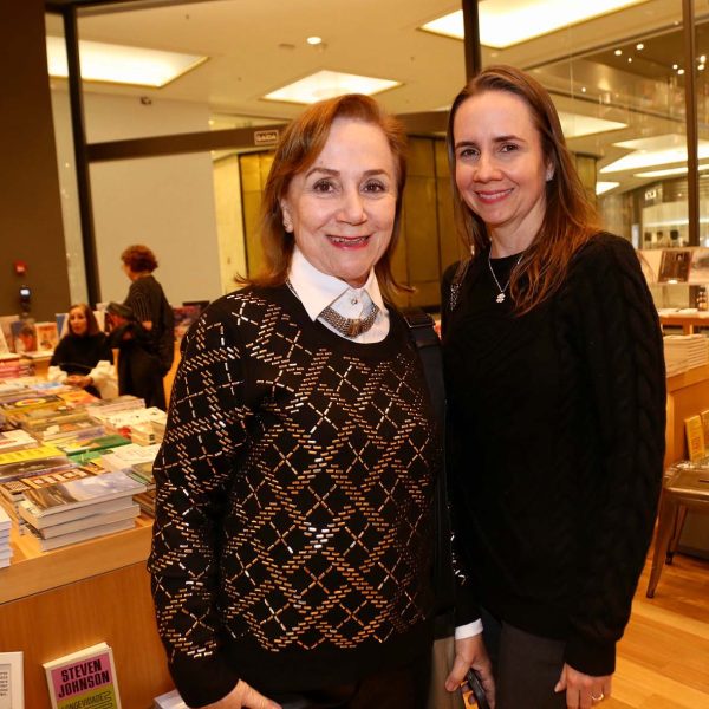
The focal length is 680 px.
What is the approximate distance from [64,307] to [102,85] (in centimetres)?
335

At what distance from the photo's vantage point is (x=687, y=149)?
18.5 ft

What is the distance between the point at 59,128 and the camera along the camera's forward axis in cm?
782

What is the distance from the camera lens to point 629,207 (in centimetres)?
641

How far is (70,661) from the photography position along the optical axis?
162 centimetres

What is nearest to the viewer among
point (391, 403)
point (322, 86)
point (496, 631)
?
point (391, 403)

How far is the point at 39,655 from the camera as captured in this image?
160 centimetres

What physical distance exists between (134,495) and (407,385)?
1.03 meters

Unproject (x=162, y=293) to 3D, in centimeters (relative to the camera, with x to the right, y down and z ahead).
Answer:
(-166, -53, 589)

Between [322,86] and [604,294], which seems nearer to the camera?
[604,294]

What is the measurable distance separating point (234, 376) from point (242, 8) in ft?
23.0

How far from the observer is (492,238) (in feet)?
4.75

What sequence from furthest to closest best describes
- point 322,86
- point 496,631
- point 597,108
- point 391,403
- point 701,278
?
point 322,86 > point 597,108 > point 701,278 > point 496,631 > point 391,403

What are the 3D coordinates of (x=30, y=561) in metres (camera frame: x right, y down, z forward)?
(-0.75, 0.48, 1.58)

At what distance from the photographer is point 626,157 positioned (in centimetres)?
633

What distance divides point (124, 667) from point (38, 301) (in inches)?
246

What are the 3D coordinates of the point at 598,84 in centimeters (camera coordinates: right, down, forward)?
(233, -258, 652)

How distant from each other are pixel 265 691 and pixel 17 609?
788 millimetres

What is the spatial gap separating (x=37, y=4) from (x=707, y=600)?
7.90 m

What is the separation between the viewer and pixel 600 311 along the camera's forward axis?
1159 millimetres

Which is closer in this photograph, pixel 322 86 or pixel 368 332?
pixel 368 332

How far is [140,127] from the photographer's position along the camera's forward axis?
9469 millimetres
